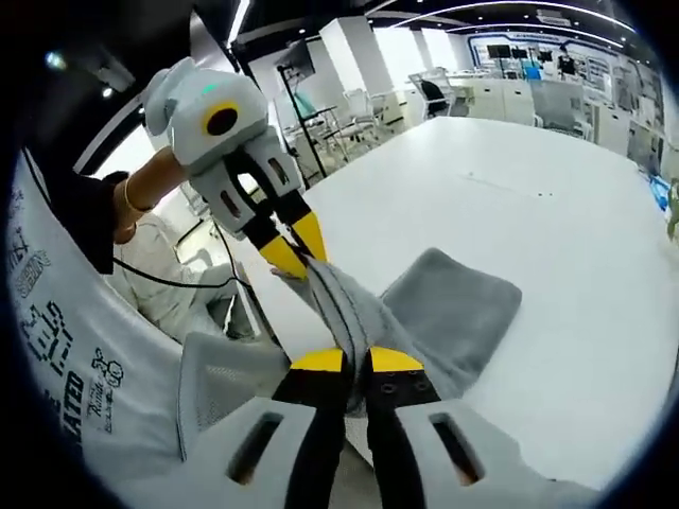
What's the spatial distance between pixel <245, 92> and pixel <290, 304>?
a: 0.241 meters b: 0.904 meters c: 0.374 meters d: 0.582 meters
c

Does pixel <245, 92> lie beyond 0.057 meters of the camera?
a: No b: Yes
b

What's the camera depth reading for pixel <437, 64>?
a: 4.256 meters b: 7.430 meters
a

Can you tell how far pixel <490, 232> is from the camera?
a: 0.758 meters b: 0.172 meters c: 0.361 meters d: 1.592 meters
c

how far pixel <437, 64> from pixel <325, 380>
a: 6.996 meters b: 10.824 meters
a

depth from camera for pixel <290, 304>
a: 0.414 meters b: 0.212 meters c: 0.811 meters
a

